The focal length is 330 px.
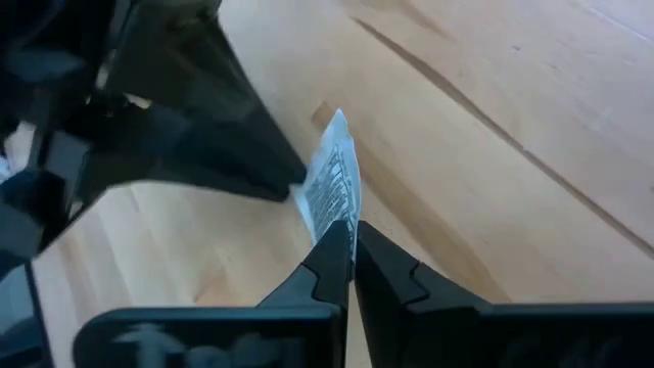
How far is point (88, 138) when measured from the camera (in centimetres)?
11.5

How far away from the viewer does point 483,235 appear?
4.14 inches

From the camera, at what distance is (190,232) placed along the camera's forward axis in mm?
190

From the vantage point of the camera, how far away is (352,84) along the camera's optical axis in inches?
5.36

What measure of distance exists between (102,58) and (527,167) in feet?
0.450

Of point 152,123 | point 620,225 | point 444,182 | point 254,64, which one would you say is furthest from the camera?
point 254,64

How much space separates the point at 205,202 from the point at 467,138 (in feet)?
0.450

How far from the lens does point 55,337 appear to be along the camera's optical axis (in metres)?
0.288

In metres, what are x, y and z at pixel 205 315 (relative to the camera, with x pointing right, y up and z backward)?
(-0.012, -0.014, -0.034)

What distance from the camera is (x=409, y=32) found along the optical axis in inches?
4.88

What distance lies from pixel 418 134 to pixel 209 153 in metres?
0.084

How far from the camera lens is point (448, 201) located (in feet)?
0.368

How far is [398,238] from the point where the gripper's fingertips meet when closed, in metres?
0.020

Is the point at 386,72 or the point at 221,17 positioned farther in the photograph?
the point at 221,17

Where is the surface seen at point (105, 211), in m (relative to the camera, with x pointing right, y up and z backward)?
(-0.167, -0.021, -0.252)

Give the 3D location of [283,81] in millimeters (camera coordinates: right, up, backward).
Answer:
(-20, 48, -158)

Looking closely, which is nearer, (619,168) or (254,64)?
(619,168)

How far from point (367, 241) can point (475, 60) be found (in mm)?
71

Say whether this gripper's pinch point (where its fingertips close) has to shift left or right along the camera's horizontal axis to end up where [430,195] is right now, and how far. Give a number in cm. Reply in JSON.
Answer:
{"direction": "right", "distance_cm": 2.6}

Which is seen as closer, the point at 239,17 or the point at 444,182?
the point at 444,182

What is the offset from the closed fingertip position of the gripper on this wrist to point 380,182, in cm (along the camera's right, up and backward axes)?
(1.0, 1.9, -1.7)

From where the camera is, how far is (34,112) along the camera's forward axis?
0.344 ft

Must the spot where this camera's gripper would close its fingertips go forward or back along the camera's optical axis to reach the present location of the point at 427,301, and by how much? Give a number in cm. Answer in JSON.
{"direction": "back", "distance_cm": 4.9}

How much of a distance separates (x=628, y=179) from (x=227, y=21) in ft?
0.618

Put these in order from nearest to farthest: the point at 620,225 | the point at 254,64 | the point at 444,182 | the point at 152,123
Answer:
the point at 620,225, the point at 444,182, the point at 152,123, the point at 254,64

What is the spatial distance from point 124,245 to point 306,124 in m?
0.171

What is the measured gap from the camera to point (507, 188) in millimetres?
102
